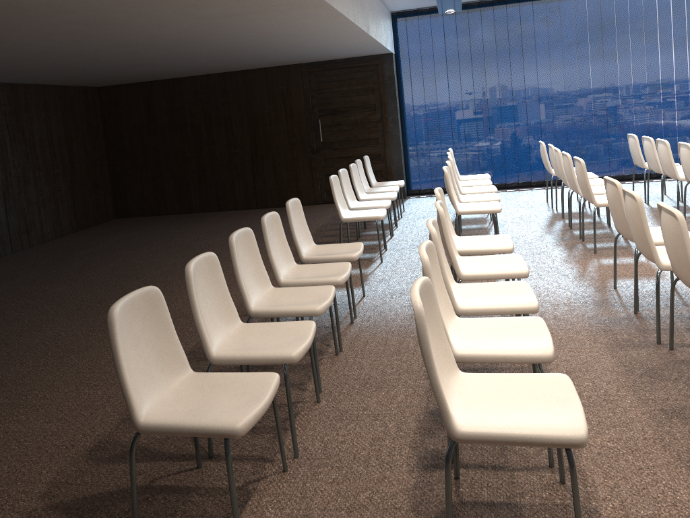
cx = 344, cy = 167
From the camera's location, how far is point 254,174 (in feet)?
34.4

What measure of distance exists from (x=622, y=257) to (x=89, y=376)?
4.46 metres

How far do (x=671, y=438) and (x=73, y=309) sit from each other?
484 cm

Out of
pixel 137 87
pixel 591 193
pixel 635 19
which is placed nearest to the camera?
pixel 591 193

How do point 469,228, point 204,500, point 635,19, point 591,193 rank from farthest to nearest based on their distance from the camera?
point 635,19, point 469,228, point 591,193, point 204,500

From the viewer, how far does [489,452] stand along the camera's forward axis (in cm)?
259

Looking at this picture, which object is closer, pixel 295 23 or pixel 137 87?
pixel 295 23

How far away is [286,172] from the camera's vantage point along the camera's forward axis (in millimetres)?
10354

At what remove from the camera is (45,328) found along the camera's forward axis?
4919 mm

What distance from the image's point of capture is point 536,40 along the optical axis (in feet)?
31.4

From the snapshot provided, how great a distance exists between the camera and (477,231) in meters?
6.98

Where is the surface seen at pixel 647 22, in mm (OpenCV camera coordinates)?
(4725, -2267, 9233)

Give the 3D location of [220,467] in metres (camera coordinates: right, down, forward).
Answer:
(-0.57, 1.36, 2.68)

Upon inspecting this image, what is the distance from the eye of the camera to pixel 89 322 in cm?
498

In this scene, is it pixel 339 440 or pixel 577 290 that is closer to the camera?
pixel 339 440

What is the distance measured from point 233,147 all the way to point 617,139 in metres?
6.45

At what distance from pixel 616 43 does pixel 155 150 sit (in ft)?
26.4

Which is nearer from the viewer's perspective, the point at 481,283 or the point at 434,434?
the point at 434,434

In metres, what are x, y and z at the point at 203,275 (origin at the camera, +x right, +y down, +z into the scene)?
(-0.72, 0.54, 2.98)

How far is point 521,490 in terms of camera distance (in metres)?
2.32

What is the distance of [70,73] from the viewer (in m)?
8.29

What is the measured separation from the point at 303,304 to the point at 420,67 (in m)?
7.20

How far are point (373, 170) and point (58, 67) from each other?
505 cm
